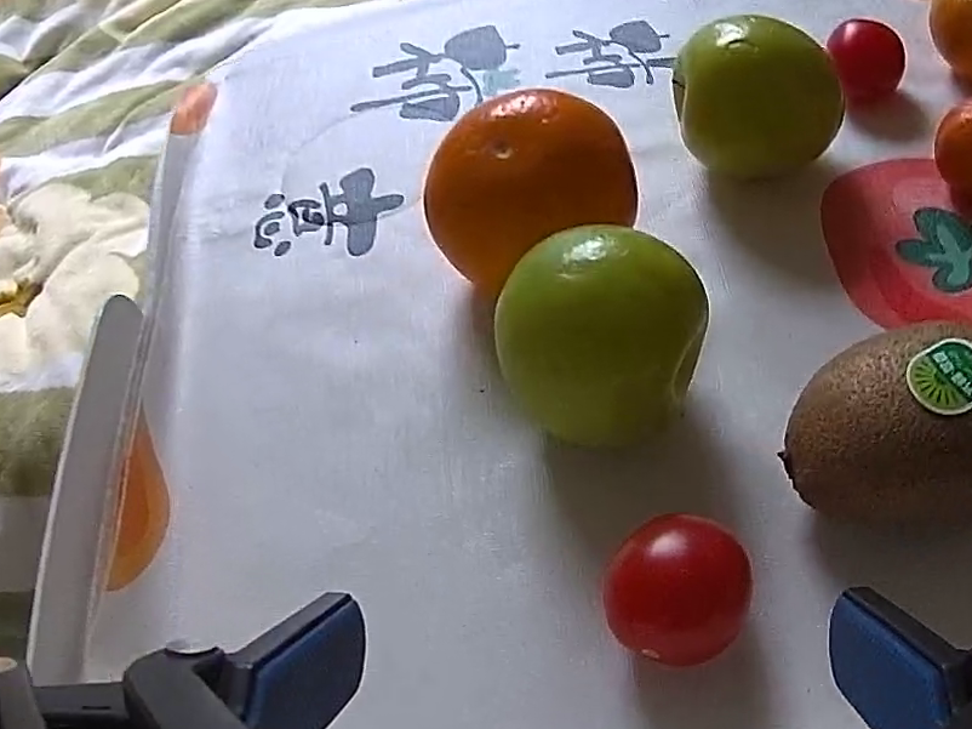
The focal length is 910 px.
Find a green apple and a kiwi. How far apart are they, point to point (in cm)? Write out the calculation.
Green apple: at (601, 335), depth ≈ 20.2 cm
Kiwi: at (922, 423), depth ≈ 18.6 cm
Offset across the image ≈ 7.2 cm
Depth offset = 20.2 − 18.6 = 1.6 cm
Distance = √(offset across the image² + depth offset²) = √(7.2² + 1.6²) = 7.4 cm
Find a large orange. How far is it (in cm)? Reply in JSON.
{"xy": [531, 187], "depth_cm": 23.5}
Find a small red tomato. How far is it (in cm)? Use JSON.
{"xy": [864, 60], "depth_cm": 30.0}
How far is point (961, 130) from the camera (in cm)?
26.0
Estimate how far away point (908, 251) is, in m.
0.265
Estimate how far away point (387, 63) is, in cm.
36.3
